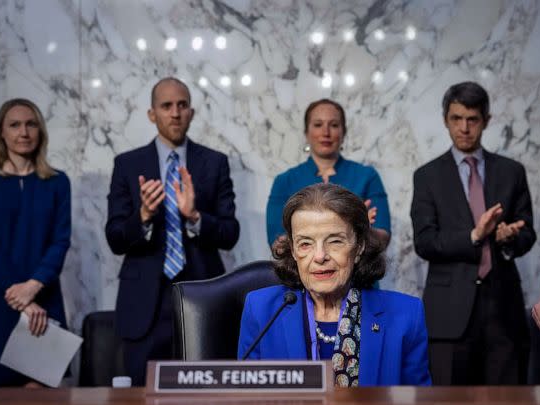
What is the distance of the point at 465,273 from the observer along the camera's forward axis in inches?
208

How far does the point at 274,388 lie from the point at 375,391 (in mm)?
237

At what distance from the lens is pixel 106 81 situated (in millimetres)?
6783

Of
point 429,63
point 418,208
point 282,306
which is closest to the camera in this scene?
point 282,306

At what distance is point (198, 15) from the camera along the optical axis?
6.80m

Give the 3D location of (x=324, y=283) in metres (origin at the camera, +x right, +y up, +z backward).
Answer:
(0.16, -0.23, -3.26)

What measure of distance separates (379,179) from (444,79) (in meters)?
1.38

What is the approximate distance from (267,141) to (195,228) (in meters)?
1.63

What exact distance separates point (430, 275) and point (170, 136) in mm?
1429

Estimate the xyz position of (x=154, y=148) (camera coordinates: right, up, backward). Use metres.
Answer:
(-0.57, 0.27, -5.60)

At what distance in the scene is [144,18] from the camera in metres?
6.80

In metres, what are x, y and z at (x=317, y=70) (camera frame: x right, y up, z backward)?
(0.28, 0.79, -6.80)

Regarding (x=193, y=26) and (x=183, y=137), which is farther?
(x=193, y=26)

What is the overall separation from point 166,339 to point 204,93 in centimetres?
197

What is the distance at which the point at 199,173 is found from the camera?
5532 mm

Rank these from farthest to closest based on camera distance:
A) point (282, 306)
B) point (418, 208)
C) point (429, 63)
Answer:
point (429, 63)
point (418, 208)
point (282, 306)

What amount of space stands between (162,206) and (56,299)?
83cm

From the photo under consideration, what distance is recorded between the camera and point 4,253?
5.63 m

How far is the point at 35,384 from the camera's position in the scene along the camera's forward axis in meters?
5.73

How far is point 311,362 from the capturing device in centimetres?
231

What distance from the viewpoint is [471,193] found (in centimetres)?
546

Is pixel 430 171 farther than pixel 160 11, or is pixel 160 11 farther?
pixel 160 11

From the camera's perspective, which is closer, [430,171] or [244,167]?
[430,171]
